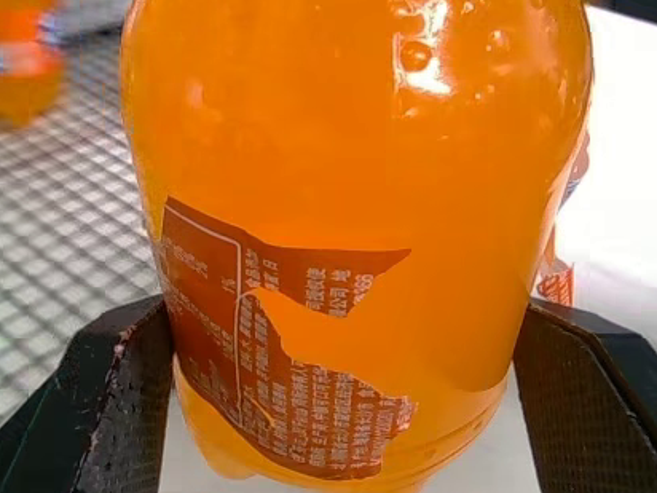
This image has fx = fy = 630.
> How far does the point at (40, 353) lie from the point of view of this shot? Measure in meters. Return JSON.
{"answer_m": 0.222}
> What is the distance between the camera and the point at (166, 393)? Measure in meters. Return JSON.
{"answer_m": 0.095}
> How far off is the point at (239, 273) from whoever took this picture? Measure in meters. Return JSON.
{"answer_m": 0.070}
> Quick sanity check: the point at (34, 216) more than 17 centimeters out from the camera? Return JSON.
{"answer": true}
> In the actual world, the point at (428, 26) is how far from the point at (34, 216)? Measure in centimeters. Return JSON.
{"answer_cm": 26.4}
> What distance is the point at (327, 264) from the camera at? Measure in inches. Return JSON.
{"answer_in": 2.6}
